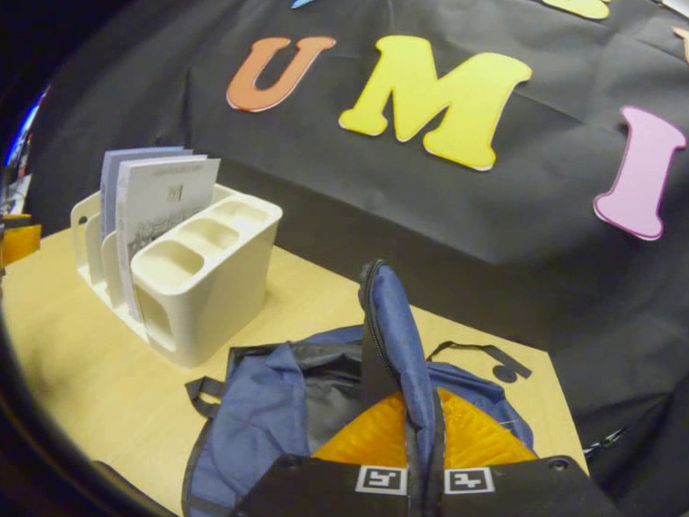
<question>Out of the surface at (426, 102) and the surface at (565, 464), which one is the farther away? Tell me briefly.</question>
<answer>The surface at (426, 102), it's more distant.</answer>
<question>Out of the surface at (539, 404) and the surface at (417, 305), which one is the farther away? Tell me briefly.</question>
<answer>The surface at (417, 305), it's more distant.</answer>
<question>Out of the surface at (535, 360) and the surface at (224, 326), which one is the farther away? Tell me briefly.</question>
<answer>The surface at (535, 360), it's more distant.</answer>
<question>How far does the camera sit from the surface at (467, 191)? I need it in centimetres. Tell me briefly.</question>
<answer>Approximately 51.9 cm.</answer>
<question>Report the point-to-point distance between the surface at (417, 305) and the surface at (535, 360). I need it in centimetres. Tell me briefly.</question>
<answer>Around 30.5 cm, point to point.</answer>
<question>Roughly how far is the surface at (565, 464) from the surface at (539, 404) in the actual scene? I need it in centimetres. Tell me briefly.</question>
<answer>Estimated: 48.3 cm.</answer>
<question>Calculate the distance from the surface at (467, 191) to the surface at (426, 102). I need it in centimetres. Tell me briefly.</question>
<answer>The distance is about 23.6 cm.</answer>
